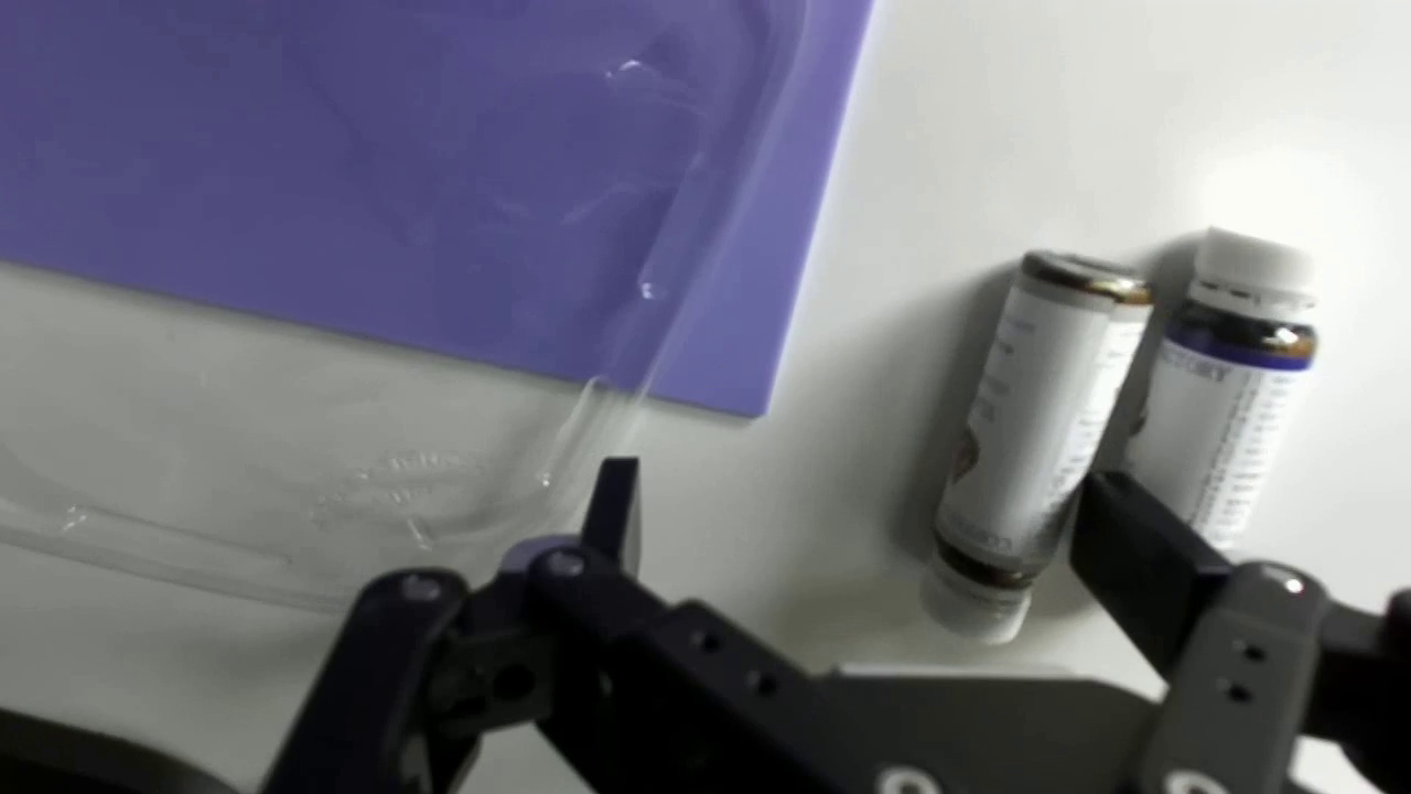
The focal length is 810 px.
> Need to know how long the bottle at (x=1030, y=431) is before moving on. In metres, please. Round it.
0.08 m
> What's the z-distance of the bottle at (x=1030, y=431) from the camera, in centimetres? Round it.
15 cm
